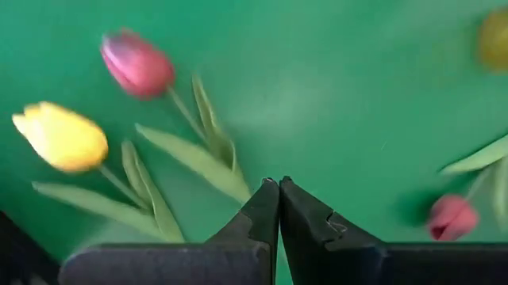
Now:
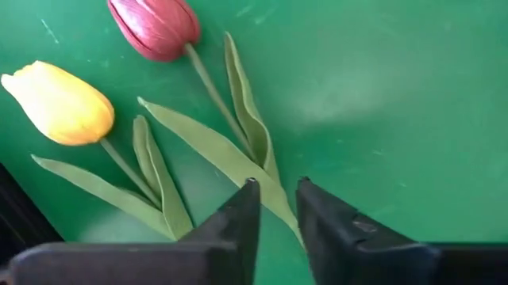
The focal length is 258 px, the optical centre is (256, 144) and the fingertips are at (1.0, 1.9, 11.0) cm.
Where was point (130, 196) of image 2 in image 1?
[125, 208]
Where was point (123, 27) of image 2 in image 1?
[117, 74]
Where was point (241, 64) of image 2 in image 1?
[206, 94]
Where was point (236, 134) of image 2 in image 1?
[207, 147]
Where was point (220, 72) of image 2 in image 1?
[190, 101]
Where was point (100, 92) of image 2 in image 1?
[96, 124]
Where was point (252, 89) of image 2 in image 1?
[216, 111]
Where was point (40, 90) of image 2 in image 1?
[48, 125]
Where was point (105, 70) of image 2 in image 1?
[98, 107]
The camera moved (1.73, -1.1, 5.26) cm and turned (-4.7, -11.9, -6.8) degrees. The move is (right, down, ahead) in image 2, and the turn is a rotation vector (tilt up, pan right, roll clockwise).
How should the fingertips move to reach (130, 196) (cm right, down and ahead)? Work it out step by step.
In image 1: (125, 208)
Lens distortion: small
Corrected for the turn = (125, 208) rotated by (4.7, 11.9, 6.8) degrees = (183, 170)
Shift in x = 183 - 130 = 53 px
Pixels from centre = 183 - 256 = -73 px
Depth = (focal length * move right - pixels from centre * move ahead) / shift = (258 * 1.73 - (-73) * 5.26) / 53 = (446.34 - (-383.98)) / 53 = 830.32 / 53 = 15.7 cm
Right of the camera = (x - centre x) * depth / focal length = (130 - 256) * 15.7 / 258 = -7.7 cm
Down from the camera = (y - centre y) * depth / focal length = (196 - 144) * 15.7 / 258 = 3.2 cm
From the fingertips = (right, down, depth) - fingertips = (-7.7, 3.2, 15.7) - (1.0, 1.9, 11.0) = (-8.7, 1.3, 4.7) cm
Would closing now pinch that exact spot? no
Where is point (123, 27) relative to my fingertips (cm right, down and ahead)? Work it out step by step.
In image 1: (117, 74)
Lens distortion: small
Corrected for the turn = (117, 74) rotated by (4.7, 11.9, 6.8) degrees = (187, 45)
Shift in x = 187 - 123 = 64 px
Pixels from centre = 187 - 256 = -69 px
Depth = (focal length * move right - pixels from centre * move ahead) / shift = (258 * 1.73 - (-69) * 5.26) / 64 = (446.34 - (-362.94)) / 64 = 809.28 / 64 = 12.6 cm
Right of the camera = (x - centre x) * depth / focal length = (123 - 256) * 12.6 / 258 = -6.5 cm
Down from the camera = (y - centre y) * depth / focal length = (27 - 144) * 12.6 / 258 = -5.7 cm
From the fingertips = (right, down, depth) - fingertips = (-6.5, -5.7, 12.6) - (1.0, 1.9, 11.0) = (-7.5, -7.6, 1.6) cm
Would closing now pinch that exact spot? no
